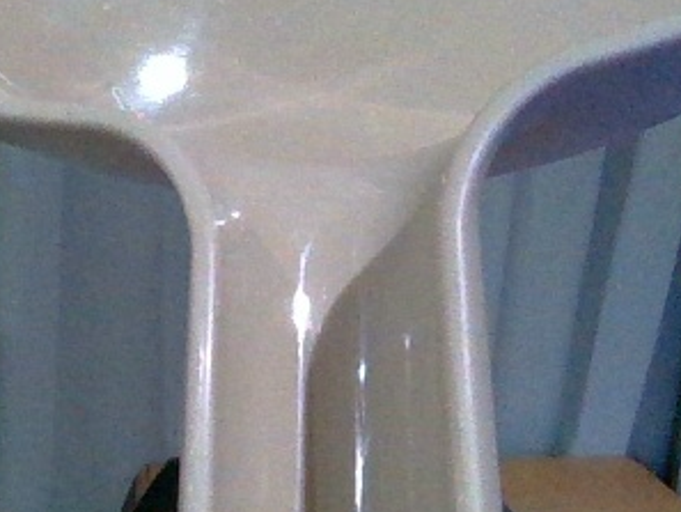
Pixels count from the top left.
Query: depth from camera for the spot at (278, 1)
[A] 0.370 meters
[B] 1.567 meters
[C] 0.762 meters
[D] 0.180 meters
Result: [D] 0.180 meters
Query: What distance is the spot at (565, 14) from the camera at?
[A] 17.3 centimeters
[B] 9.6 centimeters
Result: [A] 17.3 centimeters
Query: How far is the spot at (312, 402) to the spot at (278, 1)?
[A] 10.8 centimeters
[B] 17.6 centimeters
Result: [A] 10.8 centimeters
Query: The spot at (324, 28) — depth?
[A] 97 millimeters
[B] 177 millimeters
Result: [B] 177 millimeters
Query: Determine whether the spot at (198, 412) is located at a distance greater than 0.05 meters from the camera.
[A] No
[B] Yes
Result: [B] Yes
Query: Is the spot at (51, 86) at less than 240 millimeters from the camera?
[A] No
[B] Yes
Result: [B] Yes
